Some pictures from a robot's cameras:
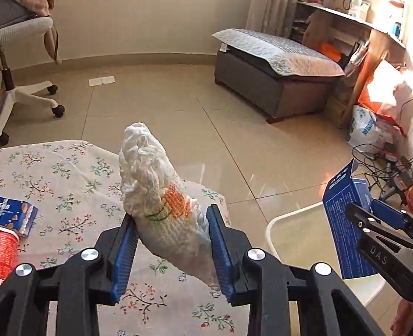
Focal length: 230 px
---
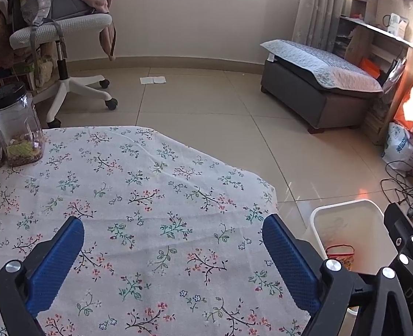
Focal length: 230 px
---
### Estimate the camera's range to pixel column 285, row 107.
around 51.9 inches

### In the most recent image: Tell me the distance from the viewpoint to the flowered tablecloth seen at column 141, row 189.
around 14.6 inches

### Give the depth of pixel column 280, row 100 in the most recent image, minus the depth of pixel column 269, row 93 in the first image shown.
13.3 inches

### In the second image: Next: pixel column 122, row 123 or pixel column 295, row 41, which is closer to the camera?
pixel column 122, row 123

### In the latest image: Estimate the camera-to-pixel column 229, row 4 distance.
around 54.1 inches

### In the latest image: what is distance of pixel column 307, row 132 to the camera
around 44.5 inches

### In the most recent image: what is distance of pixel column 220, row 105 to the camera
around 47.9 inches

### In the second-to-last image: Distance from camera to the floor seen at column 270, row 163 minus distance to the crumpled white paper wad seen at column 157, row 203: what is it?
around 31.1 inches

